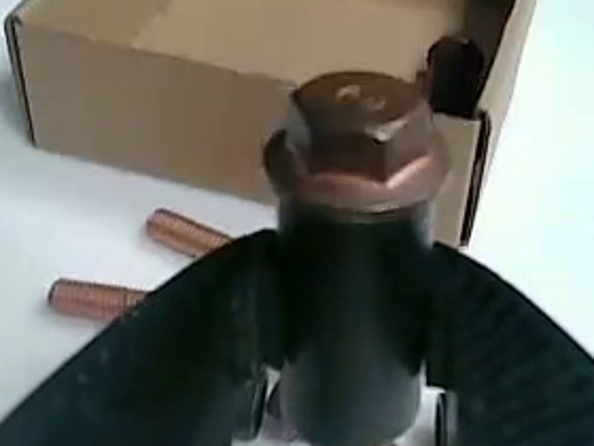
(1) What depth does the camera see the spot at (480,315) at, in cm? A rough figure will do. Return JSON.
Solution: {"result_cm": 12}
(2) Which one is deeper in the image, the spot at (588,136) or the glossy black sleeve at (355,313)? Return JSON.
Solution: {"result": "spot at (588,136)"}
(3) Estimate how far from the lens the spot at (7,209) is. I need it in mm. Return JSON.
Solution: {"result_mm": 312}
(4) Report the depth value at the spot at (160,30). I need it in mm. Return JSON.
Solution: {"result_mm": 384}
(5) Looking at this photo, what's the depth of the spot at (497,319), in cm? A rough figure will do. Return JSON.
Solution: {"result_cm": 12}
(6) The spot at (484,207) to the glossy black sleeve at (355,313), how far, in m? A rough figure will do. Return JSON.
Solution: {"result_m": 0.20}
